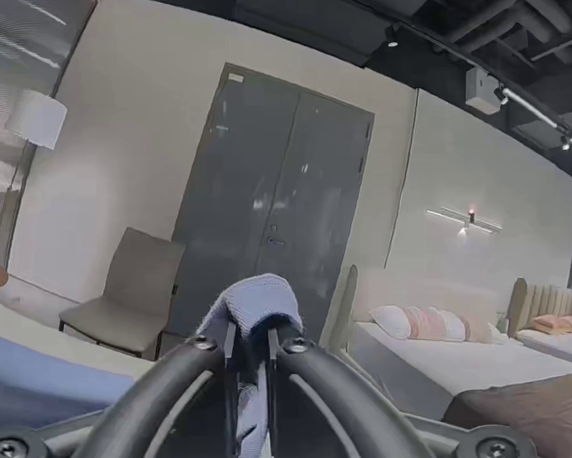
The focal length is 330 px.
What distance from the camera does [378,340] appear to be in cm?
225.6

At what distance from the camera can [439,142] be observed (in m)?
3.071

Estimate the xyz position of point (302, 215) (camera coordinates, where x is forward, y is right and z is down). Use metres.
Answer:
(2.774, 0.145, -0.115)

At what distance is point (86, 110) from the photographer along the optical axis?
2.229 metres

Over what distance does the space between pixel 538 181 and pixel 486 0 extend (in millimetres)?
2542

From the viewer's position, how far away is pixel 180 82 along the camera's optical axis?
2.433 meters

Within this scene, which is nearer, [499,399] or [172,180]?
[499,399]

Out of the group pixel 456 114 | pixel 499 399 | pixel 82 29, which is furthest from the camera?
pixel 456 114

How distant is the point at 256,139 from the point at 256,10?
1.135 metres

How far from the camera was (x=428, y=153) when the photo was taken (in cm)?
303.5

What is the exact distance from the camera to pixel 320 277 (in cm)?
285.0

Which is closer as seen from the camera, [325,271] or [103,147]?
[103,147]

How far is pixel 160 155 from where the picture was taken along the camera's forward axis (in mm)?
2431

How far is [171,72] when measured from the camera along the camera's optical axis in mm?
2408

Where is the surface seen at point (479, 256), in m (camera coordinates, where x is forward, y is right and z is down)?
(3.265, 2.142, 0.366)

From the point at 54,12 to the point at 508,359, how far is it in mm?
4403

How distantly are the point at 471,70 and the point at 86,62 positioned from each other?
4.039 metres

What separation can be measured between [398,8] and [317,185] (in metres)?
1.585

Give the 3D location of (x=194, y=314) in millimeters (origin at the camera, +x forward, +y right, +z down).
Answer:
(2585, -741, 716)

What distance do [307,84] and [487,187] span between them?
91.99 inches

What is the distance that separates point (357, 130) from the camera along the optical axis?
2863mm

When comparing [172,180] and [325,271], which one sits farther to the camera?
[325,271]

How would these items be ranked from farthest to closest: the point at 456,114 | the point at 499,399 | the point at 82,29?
the point at 456,114 > the point at 82,29 > the point at 499,399
